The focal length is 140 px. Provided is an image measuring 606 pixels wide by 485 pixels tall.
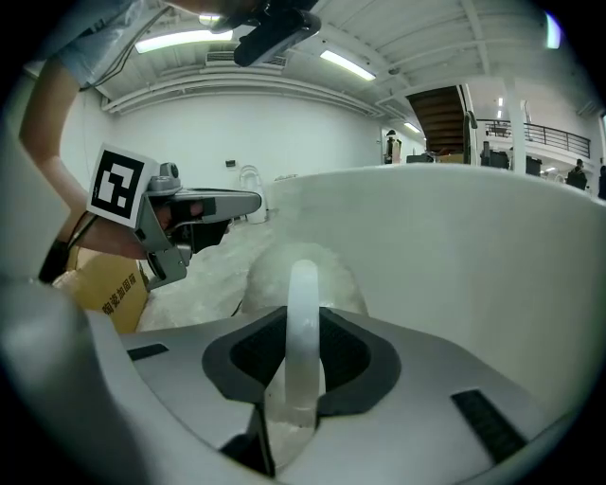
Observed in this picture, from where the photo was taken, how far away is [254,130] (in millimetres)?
2392

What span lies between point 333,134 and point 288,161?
147.4cm

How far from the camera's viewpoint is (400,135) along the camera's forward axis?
13.374 feet

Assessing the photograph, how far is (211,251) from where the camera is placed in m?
1.326

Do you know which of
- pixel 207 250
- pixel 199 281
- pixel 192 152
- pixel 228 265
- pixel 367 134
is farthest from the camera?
pixel 367 134

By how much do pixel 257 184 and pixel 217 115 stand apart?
5.415 feet

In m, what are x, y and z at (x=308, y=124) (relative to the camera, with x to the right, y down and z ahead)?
(0.105, -2.582, 2.791)

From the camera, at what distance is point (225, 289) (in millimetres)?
757

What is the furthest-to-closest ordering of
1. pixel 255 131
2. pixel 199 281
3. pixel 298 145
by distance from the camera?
pixel 298 145 > pixel 255 131 > pixel 199 281

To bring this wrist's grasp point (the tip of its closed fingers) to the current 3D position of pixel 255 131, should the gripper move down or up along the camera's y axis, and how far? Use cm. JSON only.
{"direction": "up", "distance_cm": 217.2}

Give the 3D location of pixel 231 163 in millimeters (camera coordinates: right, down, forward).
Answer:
(-1367, -1406, 2386)

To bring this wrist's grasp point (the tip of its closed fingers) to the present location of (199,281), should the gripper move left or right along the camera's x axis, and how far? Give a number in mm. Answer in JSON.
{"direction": "left", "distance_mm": 699}

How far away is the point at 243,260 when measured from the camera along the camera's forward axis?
42.47 inches

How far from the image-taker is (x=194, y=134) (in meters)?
1.935

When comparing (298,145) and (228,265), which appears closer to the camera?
(228,265)

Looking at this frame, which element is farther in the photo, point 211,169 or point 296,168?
point 296,168

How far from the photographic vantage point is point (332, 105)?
2.862 meters

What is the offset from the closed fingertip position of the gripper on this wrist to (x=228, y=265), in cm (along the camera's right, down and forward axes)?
(-56.7, 16.4, 91.2)

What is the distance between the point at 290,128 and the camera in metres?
2.665

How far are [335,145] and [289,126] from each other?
1266 millimetres

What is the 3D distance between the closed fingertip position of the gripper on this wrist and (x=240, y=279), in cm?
85.7

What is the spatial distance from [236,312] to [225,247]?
37.90 inches

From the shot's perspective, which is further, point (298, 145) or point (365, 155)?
point (365, 155)

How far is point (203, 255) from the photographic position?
124.5 centimetres

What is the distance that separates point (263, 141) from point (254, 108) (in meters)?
0.755

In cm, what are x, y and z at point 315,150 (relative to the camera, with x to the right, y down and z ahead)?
(28.5, -204.3, 305.5)

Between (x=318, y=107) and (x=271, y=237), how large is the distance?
3.402 meters
